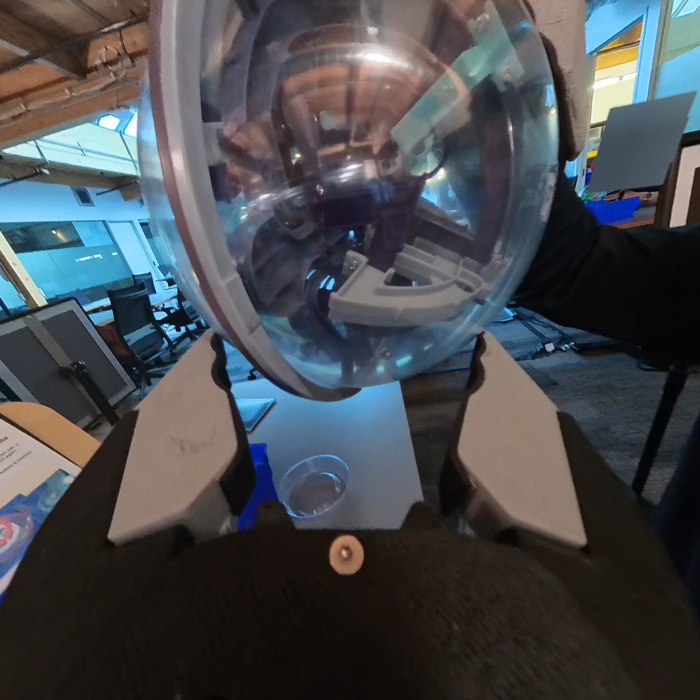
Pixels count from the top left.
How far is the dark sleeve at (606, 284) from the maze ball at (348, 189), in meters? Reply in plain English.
Close to 0.348 m.

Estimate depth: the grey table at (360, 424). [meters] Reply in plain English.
I'd say 0.563 m.

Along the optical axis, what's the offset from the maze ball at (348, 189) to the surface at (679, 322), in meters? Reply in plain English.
0.211 m more distance.

